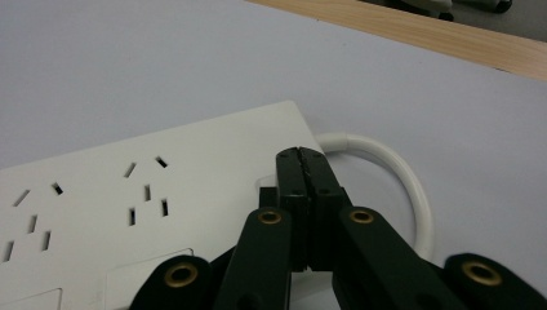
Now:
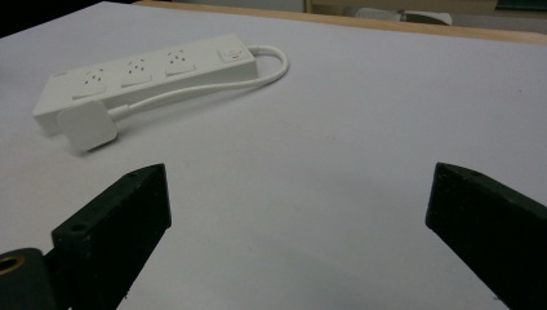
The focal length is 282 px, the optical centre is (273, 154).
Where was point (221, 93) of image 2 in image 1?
out of view
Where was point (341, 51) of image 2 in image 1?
[540, 165]
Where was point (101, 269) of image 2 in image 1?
on the gripper
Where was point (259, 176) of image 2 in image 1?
out of view
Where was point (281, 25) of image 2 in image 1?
[370, 50]
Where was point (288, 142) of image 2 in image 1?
out of view
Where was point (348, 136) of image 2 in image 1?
out of view
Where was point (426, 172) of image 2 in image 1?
out of view
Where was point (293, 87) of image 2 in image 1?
out of view
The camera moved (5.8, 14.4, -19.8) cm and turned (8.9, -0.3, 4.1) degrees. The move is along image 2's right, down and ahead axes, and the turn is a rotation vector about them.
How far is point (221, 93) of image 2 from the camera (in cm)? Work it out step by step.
Match in image 1: out of view, so can't triangulate
Depth ≈ 29.3 cm
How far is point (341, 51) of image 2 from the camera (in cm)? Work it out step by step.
Match in image 1: (540, 165)
Lens distortion: small
With the camera's turn undone = (540, 165) rotated by (-8.9, 0.3, -4.1) degrees = (548, 190)
Parallax in x = 548 − 341 = 207 px
Pixels from centre = 548 − 273 = 275 px
Depth = (focal length × move right − pixels from centre × move ahead) ÷ parallax = (282 × 5.8 − 275 × (-19.8)) ÷ 207 = (1635.6 − (-5445)) ÷ 207 = 7080.6 ÷ 207 = 34.2 cm
